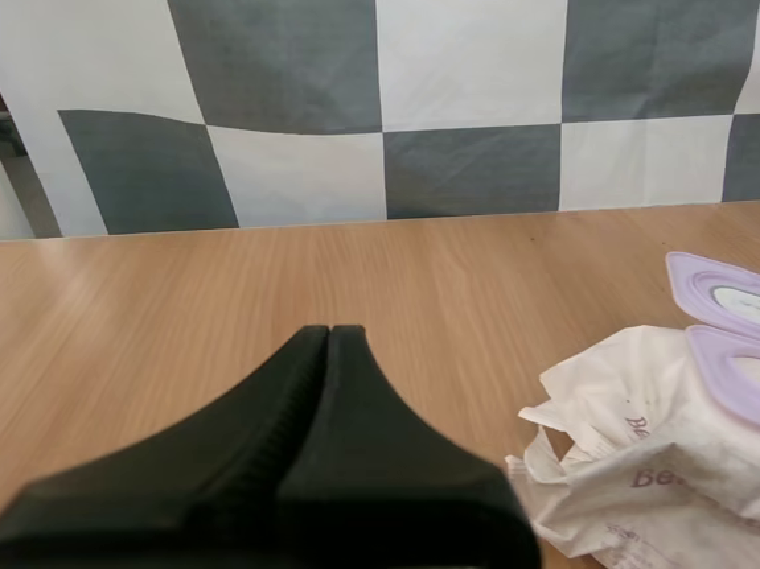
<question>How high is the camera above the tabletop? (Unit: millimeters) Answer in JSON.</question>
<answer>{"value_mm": 226}</answer>
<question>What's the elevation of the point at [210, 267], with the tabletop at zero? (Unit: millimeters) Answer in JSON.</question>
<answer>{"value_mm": 0}</answer>
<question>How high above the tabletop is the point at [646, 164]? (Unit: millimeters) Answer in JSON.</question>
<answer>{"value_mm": 36}</answer>
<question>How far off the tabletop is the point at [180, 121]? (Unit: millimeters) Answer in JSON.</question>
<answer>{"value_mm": 87}</answer>
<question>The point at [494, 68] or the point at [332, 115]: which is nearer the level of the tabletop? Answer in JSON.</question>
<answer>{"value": "point at [332, 115]"}</answer>
